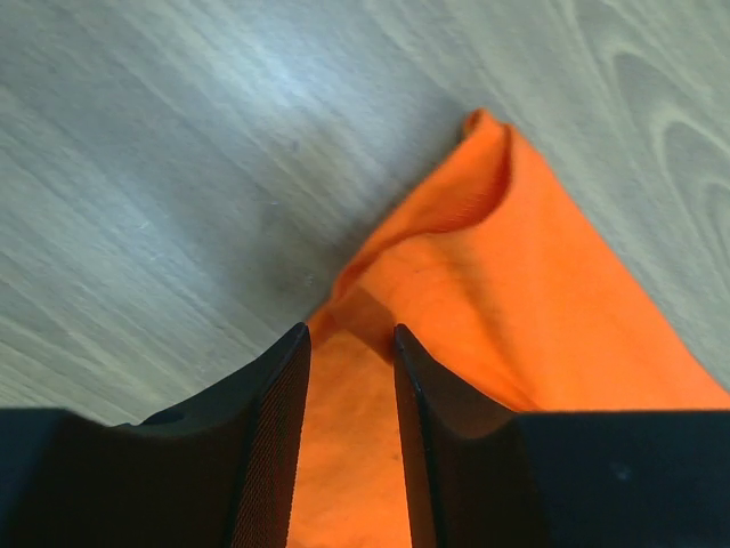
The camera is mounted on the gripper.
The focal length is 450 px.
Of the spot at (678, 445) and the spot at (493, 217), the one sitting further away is the spot at (493, 217).
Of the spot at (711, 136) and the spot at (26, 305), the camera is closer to the spot at (26, 305).
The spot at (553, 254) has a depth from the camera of 17 centimetres.
